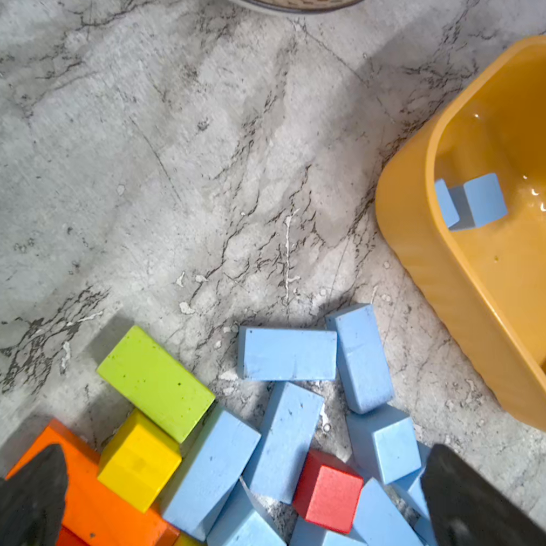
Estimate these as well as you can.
The in-plane displacement between the gripper axis and the yellow cube at (138,464) amounts to 1.9 inches to the left and 2.9 inches down.
In the pointing direction, the distance still to close between the jaws and the yellow cube at (138,464) is 2.0 inches.
